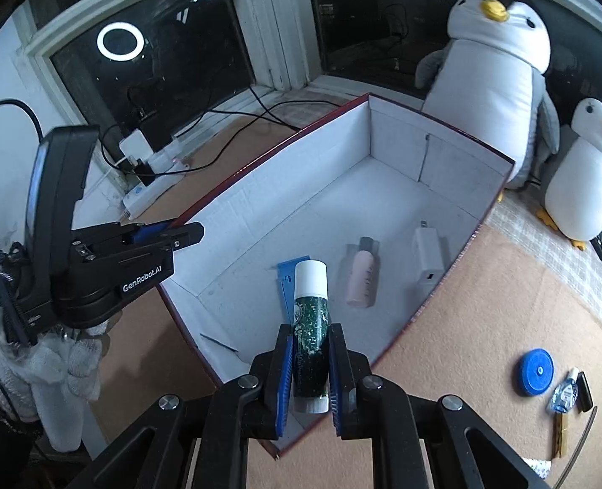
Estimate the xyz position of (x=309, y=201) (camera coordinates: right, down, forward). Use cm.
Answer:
(1.0, -5.4, 32.2)

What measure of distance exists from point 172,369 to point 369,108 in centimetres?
38.5

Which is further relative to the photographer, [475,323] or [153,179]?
[153,179]

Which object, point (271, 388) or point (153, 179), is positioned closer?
point (271, 388)

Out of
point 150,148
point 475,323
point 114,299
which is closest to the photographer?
point 114,299

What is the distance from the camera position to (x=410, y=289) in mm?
239

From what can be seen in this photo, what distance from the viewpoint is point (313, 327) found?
0.364 feet

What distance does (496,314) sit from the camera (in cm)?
20.7

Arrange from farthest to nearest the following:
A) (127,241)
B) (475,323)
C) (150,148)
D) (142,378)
(150,148) > (142,378) > (475,323) > (127,241)

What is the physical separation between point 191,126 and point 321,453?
1.886 feet

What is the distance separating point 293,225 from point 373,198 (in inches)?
4.11

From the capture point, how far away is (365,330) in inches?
8.91

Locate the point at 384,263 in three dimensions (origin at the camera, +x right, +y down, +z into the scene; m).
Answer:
(0.086, 0.019, 0.260)

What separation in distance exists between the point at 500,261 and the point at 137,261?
343mm

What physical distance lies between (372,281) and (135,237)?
22.1cm

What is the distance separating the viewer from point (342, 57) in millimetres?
455

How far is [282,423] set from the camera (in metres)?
0.063

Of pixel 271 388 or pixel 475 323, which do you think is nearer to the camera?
pixel 271 388

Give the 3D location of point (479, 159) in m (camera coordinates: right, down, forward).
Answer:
(0.186, -0.094, 0.215)

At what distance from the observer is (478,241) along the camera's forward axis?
25.5 centimetres

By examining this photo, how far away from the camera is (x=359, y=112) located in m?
0.283

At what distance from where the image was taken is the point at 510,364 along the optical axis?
17.5 cm

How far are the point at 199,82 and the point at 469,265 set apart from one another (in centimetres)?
56.9
